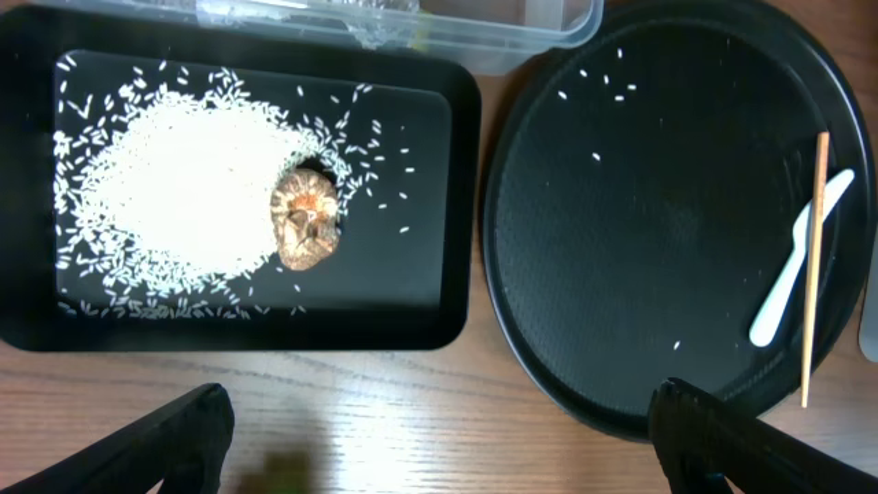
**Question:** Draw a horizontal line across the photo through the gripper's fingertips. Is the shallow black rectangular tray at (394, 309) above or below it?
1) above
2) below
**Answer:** 1

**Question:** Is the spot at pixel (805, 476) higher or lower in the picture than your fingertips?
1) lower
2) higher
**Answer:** 1

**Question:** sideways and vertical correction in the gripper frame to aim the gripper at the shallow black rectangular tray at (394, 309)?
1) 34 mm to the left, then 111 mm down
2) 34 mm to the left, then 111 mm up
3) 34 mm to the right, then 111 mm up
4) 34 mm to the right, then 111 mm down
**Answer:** 1

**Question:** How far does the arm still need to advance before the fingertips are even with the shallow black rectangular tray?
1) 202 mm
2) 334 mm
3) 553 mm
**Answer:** 1

